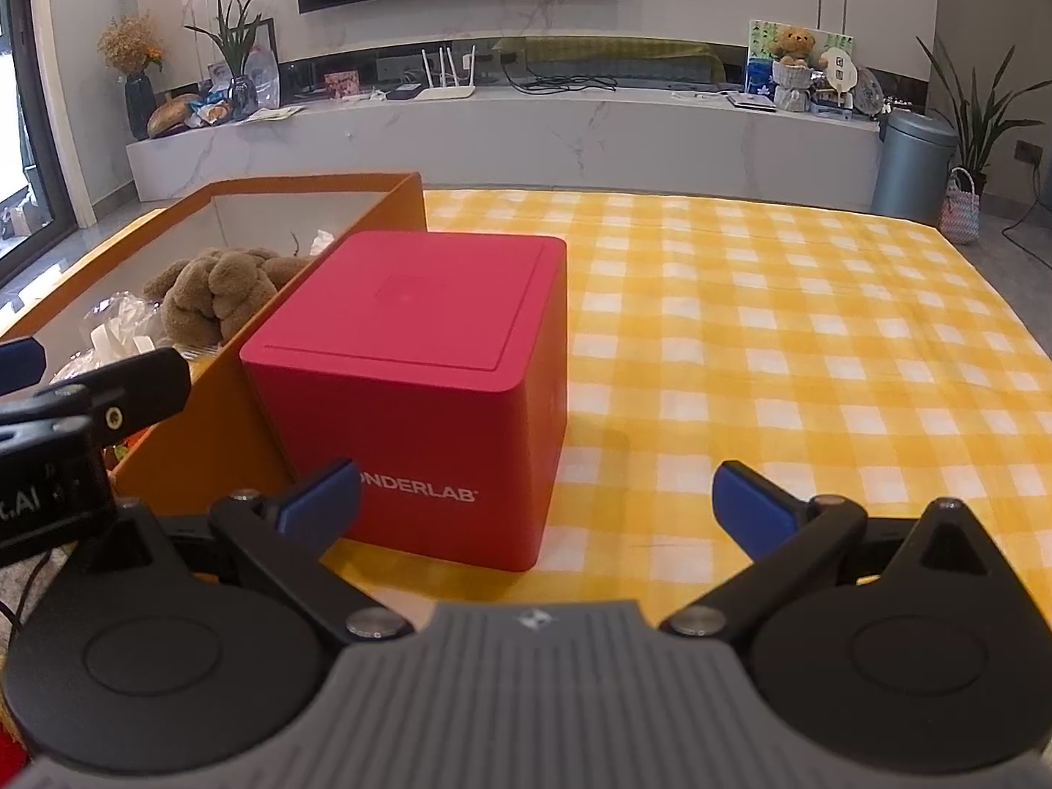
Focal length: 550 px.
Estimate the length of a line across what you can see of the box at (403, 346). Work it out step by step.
Real span ≈ 15.0 cm
Edge pixels: (400, 549), (406, 233)
Span in the image = √((406 - 400)² + (549 - 233)²) = 316 px
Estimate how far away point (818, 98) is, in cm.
153.7
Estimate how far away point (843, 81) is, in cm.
149.5
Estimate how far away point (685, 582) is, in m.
0.229
